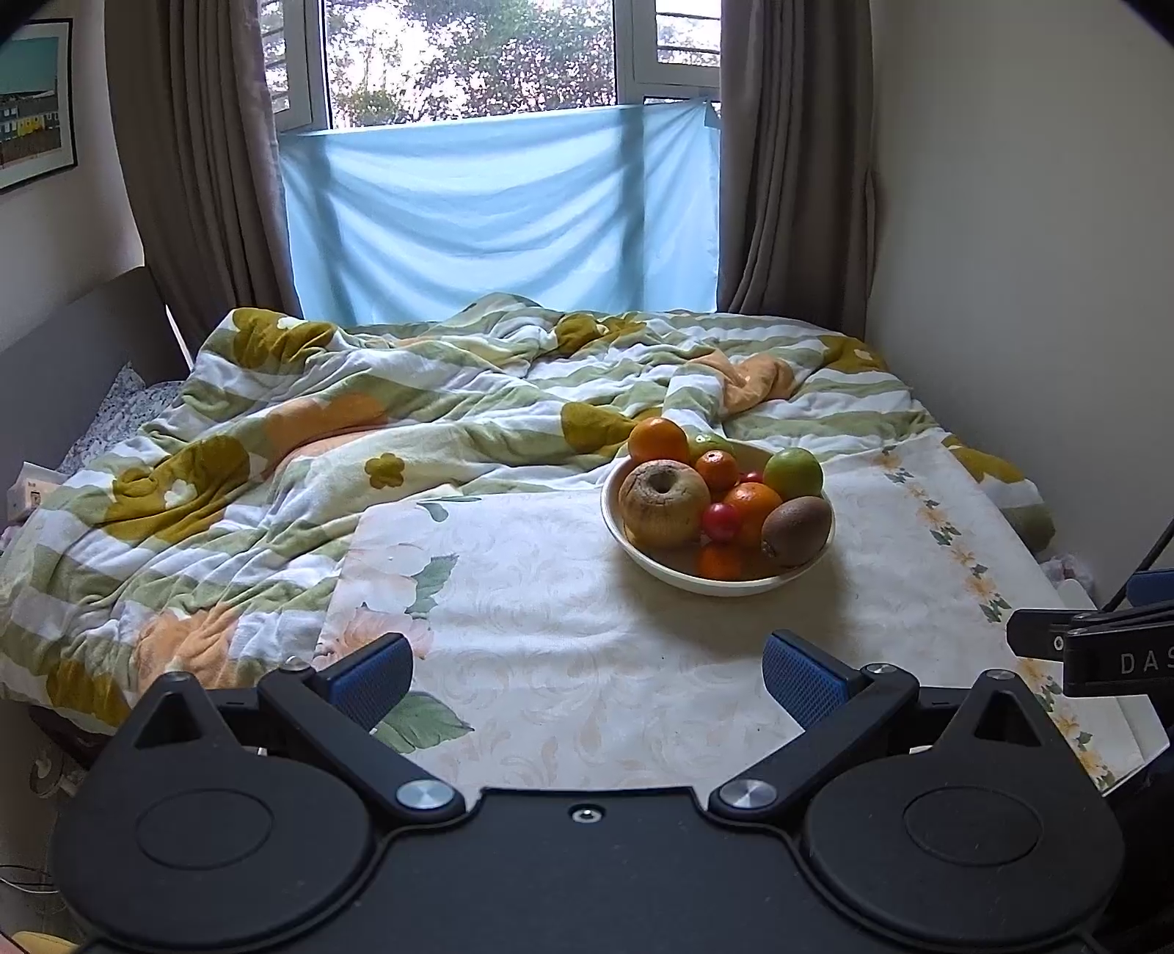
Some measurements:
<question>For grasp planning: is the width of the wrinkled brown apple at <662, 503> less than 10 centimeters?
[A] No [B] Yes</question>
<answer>[B] Yes</answer>
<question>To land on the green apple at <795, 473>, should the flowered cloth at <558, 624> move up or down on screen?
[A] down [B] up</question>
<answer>[B] up</answer>
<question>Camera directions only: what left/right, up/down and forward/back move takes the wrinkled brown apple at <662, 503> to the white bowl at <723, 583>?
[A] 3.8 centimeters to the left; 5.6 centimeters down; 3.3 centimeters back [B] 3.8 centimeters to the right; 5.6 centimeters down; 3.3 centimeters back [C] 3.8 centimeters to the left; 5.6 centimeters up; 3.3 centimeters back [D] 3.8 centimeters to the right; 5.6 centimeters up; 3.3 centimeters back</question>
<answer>[B] 3.8 centimeters to the right; 5.6 centimeters down; 3.3 centimeters back</answer>
